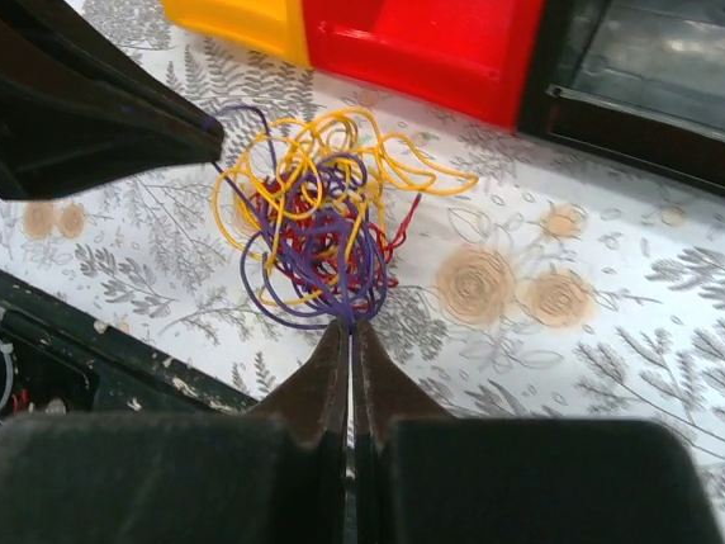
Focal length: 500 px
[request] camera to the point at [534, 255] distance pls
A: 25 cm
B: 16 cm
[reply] A: 25 cm
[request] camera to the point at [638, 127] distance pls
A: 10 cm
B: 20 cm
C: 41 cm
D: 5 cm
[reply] B: 20 cm
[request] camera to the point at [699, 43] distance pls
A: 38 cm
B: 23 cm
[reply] B: 23 cm
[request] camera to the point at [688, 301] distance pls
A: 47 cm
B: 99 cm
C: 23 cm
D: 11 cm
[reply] C: 23 cm
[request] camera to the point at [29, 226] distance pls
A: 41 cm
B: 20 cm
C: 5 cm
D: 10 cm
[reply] A: 41 cm
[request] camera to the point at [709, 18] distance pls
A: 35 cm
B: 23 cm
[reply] B: 23 cm
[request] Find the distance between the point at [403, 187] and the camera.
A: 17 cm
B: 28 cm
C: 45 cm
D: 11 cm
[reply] B: 28 cm
